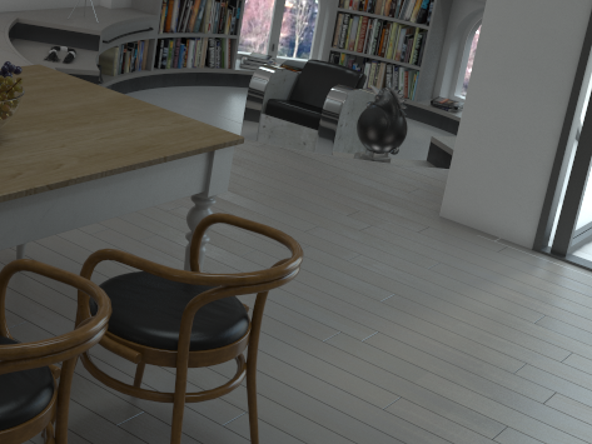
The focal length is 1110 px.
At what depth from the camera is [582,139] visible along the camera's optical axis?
5.41 metres

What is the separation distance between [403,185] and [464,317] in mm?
1692

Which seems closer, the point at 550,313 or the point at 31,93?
the point at 31,93

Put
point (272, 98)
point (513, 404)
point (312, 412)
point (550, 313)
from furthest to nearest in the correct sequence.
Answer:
point (272, 98), point (550, 313), point (513, 404), point (312, 412)

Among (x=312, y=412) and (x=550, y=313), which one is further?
(x=550, y=313)

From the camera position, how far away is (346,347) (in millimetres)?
4243

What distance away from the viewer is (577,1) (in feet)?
17.3

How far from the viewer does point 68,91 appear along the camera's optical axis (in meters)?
3.96

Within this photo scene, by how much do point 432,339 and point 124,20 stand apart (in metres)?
5.82

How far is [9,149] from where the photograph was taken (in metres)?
3.25

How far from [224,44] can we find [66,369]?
8.13m

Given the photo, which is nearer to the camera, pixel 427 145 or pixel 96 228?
pixel 96 228

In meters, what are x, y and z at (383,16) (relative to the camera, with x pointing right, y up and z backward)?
(0.83, 1.96, -10.55)

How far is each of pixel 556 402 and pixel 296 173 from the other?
2427 mm

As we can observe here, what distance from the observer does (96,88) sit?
4.08 meters

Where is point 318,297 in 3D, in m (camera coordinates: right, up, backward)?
(0.09, -0.31, -4.63)

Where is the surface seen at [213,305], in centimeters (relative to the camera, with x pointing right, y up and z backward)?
(-24, -24, -321)

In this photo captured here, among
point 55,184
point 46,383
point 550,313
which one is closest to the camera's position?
point 46,383

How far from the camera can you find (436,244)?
17.9ft

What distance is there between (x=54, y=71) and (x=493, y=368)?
2.02 meters

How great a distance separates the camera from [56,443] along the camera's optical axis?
275cm

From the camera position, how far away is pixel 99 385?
3.65 meters

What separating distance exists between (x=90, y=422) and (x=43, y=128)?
937mm
